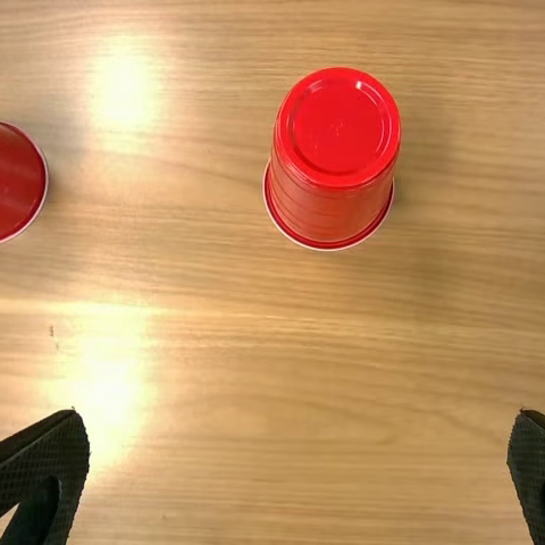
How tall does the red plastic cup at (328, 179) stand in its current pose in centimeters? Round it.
12 centimetres.
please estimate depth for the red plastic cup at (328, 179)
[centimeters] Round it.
22 centimetres.
